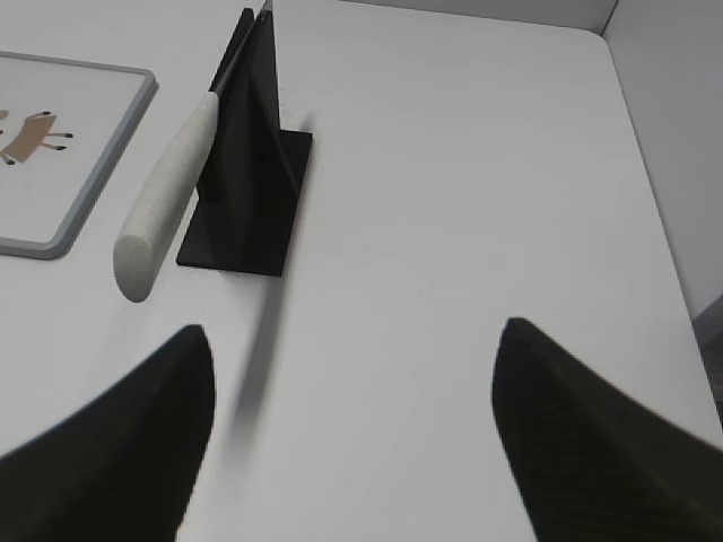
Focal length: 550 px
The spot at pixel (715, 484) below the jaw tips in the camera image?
yes
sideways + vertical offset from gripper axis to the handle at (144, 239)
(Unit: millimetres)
left: 92, down: 25
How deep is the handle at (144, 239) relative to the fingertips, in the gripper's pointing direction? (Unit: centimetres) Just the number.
12.8
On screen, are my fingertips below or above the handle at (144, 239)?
below
